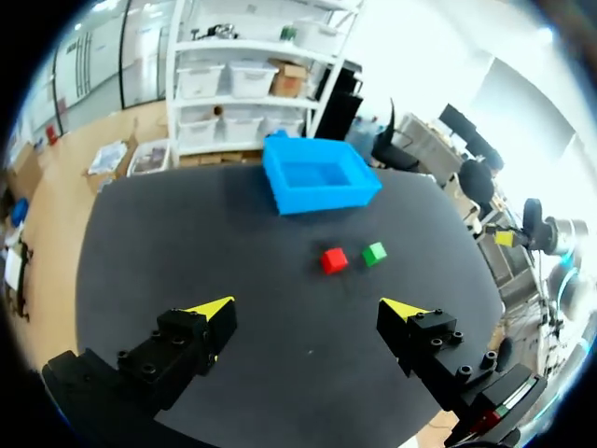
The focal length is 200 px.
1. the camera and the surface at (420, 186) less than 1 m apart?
yes
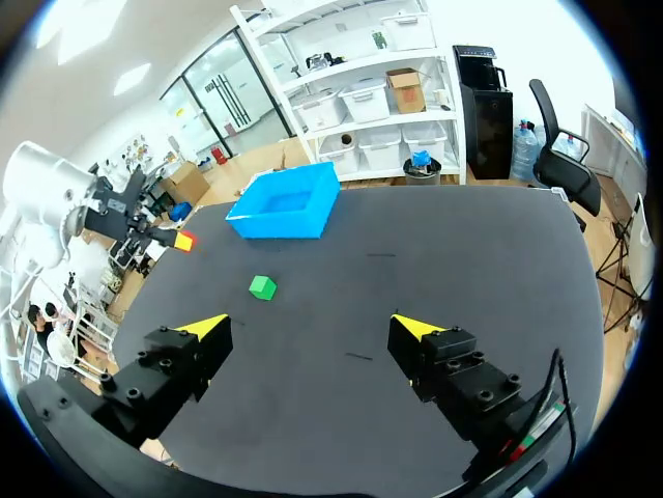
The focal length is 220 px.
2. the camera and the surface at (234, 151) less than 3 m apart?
no
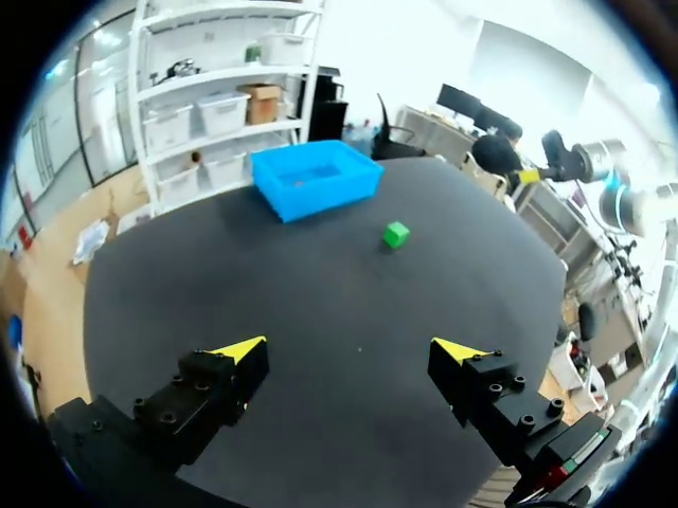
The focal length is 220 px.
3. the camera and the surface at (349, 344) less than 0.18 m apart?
no
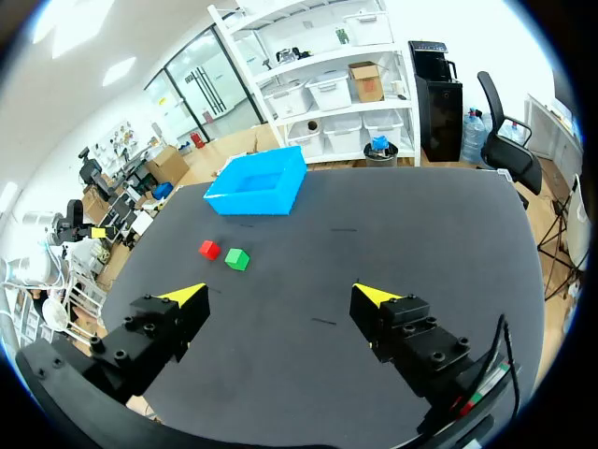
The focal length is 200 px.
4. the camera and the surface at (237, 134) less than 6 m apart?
yes
